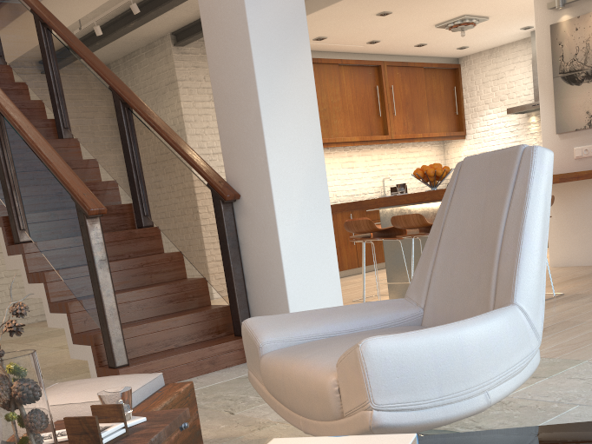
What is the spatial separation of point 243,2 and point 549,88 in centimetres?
425

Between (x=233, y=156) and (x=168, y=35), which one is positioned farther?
(x=168, y=35)

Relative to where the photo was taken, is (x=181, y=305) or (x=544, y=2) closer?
(x=181, y=305)

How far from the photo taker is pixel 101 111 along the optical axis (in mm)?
5931

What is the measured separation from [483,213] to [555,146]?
5573 millimetres

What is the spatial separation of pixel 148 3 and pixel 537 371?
5846mm

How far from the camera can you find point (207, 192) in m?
5.02

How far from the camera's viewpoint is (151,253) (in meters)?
5.58

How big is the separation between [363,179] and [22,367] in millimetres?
9742

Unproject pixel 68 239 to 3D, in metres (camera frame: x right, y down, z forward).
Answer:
(-1.33, 0.11, 4.59)

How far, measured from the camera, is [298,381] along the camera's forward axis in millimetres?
2308

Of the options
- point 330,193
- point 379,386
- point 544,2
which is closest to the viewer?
point 379,386

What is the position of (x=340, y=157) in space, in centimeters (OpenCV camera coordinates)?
(62, -86, 1090)

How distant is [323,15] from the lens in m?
8.44

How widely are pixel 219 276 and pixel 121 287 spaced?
26.2 inches

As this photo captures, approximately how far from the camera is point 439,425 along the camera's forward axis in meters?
2.02

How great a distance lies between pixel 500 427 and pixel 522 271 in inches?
27.6

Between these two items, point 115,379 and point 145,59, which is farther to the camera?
point 145,59

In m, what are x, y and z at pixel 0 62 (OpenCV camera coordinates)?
(-2.55, -1.33, 7.18)

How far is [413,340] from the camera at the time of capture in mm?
1991

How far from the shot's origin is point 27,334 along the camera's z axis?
27.3ft

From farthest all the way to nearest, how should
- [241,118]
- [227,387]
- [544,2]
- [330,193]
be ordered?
[330,193], [544,2], [241,118], [227,387]

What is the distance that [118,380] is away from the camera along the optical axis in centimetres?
249
